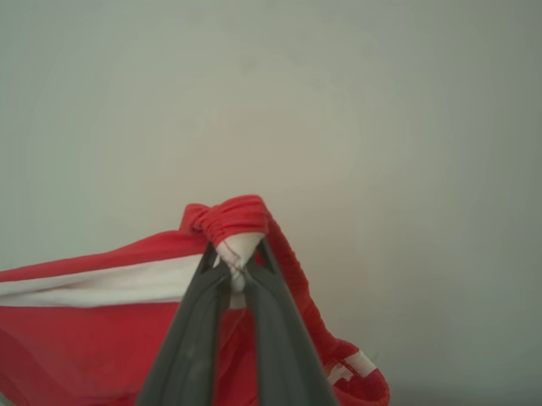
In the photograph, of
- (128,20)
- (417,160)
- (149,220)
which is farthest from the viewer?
(149,220)

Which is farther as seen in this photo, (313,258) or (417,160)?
(313,258)

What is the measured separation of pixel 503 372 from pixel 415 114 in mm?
329

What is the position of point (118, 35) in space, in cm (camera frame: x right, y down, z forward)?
(-17.0, -18.8, 30.5)

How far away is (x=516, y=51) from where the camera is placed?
0.282 metres

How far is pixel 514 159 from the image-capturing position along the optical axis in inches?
9.59

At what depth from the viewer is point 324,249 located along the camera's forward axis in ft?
1.008

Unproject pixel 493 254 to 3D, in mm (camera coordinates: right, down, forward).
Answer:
(216, 50, 276)

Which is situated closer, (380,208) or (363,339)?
(380,208)

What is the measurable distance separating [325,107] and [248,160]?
87 mm

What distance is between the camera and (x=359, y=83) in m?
0.267

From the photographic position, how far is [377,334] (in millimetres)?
338

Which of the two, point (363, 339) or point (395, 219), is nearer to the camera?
point (395, 219)

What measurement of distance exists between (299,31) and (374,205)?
191 mm

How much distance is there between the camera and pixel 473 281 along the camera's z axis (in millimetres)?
290

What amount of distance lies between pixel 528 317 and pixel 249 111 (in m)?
0.363

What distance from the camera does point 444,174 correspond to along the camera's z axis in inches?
10.16

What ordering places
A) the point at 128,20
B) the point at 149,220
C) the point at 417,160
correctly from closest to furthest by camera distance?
the point at 417,160, the point at 128,20, the point at 149,220

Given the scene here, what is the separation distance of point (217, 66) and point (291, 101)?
0.085 meters

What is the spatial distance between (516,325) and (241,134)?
0.358 meters

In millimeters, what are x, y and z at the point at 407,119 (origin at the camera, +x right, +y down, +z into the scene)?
(116, -70, 248)

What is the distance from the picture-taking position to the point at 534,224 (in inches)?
10.21

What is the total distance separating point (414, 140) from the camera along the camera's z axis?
9.92 inches
